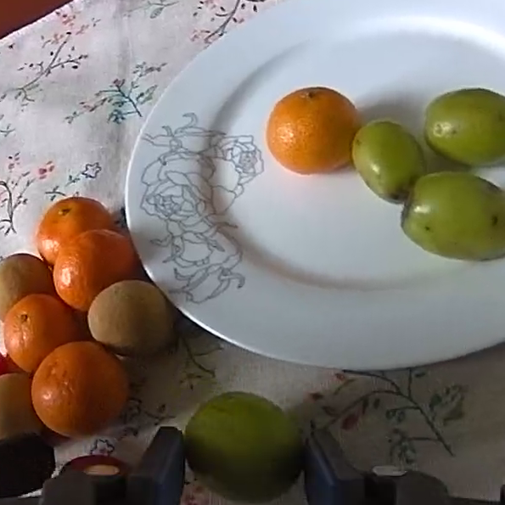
If you covered the half of the photo that doesn't show the part of the white plate at (333, 309), which half would stay visible, right or left?

right

The white plate at (333, 309) should sit in the middle of the final image. Trimming is not allowed, only adding canvas: which side, right or left?

right

